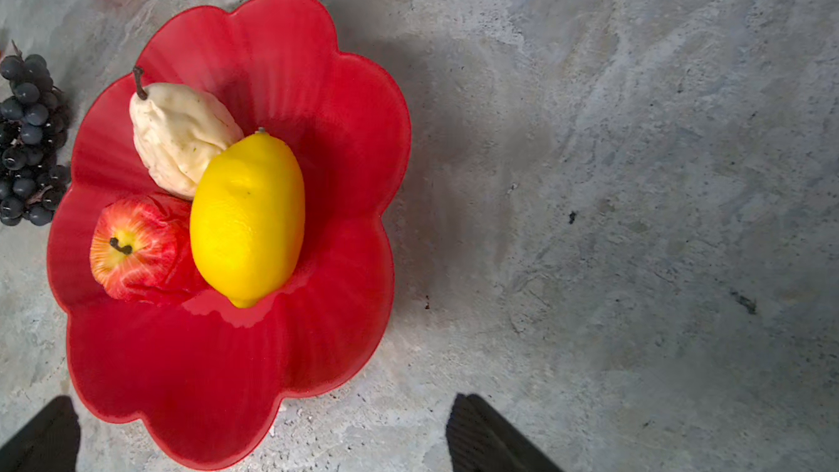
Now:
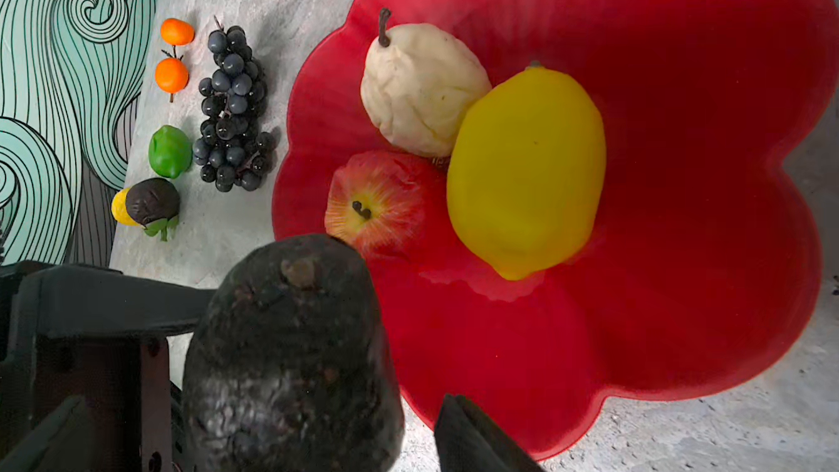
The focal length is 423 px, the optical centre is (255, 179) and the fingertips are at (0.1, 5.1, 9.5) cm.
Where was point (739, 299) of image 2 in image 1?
[360, 315]
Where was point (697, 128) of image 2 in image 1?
[354, 190]
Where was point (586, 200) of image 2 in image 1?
[287, 241]
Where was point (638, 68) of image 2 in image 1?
[330, 141]
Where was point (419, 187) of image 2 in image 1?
[171, 226]
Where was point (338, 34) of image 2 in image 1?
[126, 80]
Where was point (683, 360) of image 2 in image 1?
[331, 363]
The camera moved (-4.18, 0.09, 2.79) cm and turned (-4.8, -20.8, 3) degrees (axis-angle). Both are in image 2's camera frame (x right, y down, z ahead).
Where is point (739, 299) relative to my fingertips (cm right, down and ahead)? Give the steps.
Same point in image 1: (360, 315)
Lens distortion: small
Corrected for the turn = (360, 315) rotated by (4.8, 20.8, -3) degrees = (551, 286)
Parallax in x = 551 − 739 = -188 px
Pixels from centre = 551 − 255 = 296 px
Depth = (focal length × move right − pixels from centre × move ahead) ÷ parallax = (423 × (-4.18) − 296 × 2.79) ÷ (-188) = (-1768.14 − 825.84) ÷ (-188) = -2593.98 ÷ (-188) = 13.8 cm
Right of the camera ≈ 15.8 cm
Down from the camera ≈ 3.7 cm
Offset = (right, down, depth) − fingertips = (15.8, 3.7, 13.8) − (0.1, 5.1, 9.5) = (15.7, -1.4, 4.3) cm
Between the fingers? no
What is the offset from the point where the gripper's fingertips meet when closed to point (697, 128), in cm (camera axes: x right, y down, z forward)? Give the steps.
Same point in image 1: (354, 190)
Lens distortion: small
Corrected for the turn = (354, 190) rotated by (4.8, 20.8, -3) degrees = (540, 142)
Parallax in x = 540 − 697 = -157 px
Pixels from centre = 540 − 255 = 285 px
Depth = (focal length × move right − pixels from centre × move ahead) ÷ parallax = (423 × (-4.18) − 285 × 2.79) ÷ (-157) = (-1768.14 − 795.15) ÷ (-157) = -2563.29 ÷ (-157) = 16.3 cm
Right of the camera ≈ 17.1 cm
Down from the camera ≈ -1.8 cm
Offset = (right, down, depth) − fingertips = (17.1, -1.8, 16.3) − (0.1, 5.1, 9.5) = (17.0, -6.9, 6.8) cm
Between the fingers? no
